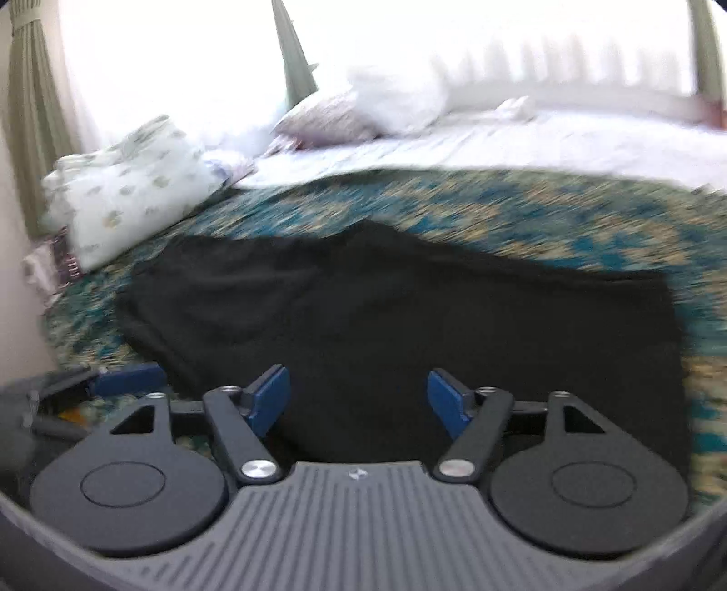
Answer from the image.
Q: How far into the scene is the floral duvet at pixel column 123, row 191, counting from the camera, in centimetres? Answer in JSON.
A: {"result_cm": 66.3}
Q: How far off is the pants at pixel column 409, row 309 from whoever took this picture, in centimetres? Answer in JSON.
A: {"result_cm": 27.0}
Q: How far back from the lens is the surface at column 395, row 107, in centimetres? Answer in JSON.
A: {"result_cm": 103.3}
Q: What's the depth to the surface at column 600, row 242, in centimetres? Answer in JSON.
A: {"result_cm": 29.6}
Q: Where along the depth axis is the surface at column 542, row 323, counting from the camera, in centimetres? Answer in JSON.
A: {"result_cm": 22.2}
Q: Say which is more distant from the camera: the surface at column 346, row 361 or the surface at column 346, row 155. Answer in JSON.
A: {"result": "surface at column 346, row 155"}
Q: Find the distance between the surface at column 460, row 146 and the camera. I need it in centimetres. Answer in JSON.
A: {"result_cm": 77.1}
